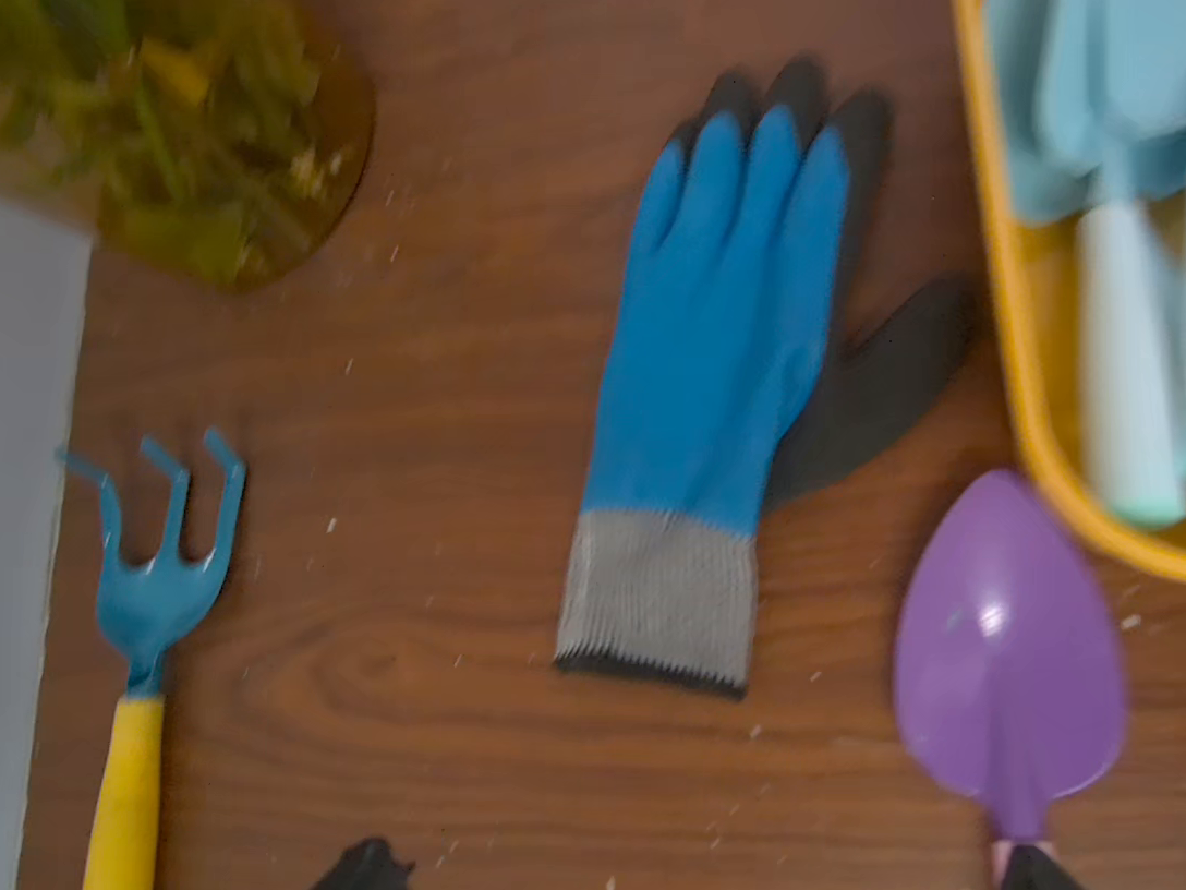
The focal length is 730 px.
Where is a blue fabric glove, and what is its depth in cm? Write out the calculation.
Position in the image: (733, 250)
Edges: (653, 674), (764, 115)
Size in the image = sqrt((764 - 653)^2 + (674 - 115)^2) = 570 px
True size ≈ 20.6 cm
Distance from the camera = focal length * true size / size in the image = 730 * 20.6 / 570 = 26.4 cm
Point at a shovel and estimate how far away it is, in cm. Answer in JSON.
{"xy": [1008, 649], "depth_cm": 24.9}
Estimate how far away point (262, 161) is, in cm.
31.8
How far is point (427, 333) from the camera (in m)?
0.34
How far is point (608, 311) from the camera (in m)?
0.32
